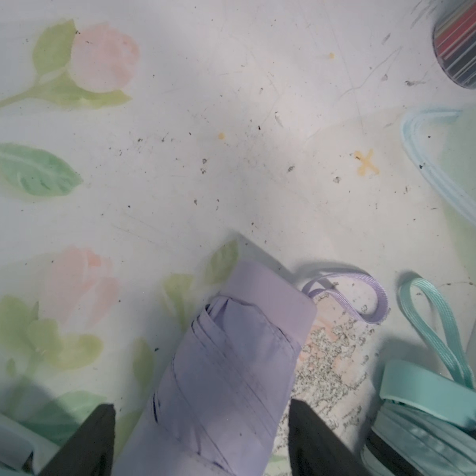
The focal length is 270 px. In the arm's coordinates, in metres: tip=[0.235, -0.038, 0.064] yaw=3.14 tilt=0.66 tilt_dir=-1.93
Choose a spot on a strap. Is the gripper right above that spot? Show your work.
Strap: pixel (451, 354)
Going straight down, the gripper lands at: (184, 381)
Error right in the picture: about 0.178 m
Error up in the picture: about 0.000 m
Picture right, in the arm's axes = (cos(yaw), sin(yaw)) = (cos(3.14), sin(3.14)) = (-1.000, 0.002)
Picture up, in the arm's axes = (-sin(yaw), cos(yaw)) = (-0.002, -1.000)
Move = error right * picture right + error up * picture up = 0.178 * (-1.000, 0.002) + 0.000 * (-0.002, -1.000) = (-0.178, 0.000) m
Target = tip + move = (0.235, -0.038) + (-0.178, 0.000) = (0.057, -0.038) m
Distance to move = sqrt((-0.178)^2 + 0.000^2) = 0.178 m
Lined up (within 0.02 m)? 0.178 >= 0.02, so no
